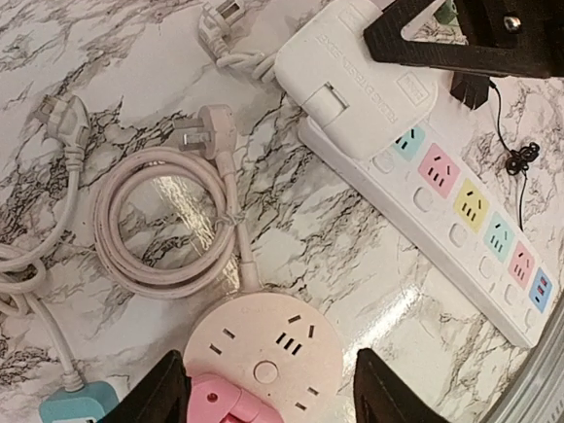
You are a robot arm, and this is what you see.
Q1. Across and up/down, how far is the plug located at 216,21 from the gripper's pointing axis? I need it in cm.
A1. left: 4.1 cm, up: 11.5 cm

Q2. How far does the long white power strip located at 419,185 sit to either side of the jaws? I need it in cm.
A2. right: 11.1 cm

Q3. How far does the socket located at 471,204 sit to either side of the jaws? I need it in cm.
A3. right: 16.3 cm

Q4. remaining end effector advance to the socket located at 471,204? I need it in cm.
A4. 14.4 cm

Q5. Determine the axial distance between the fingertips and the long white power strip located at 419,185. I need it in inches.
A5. 5.7 in

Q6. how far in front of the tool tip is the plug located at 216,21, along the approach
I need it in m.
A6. 0.205 m

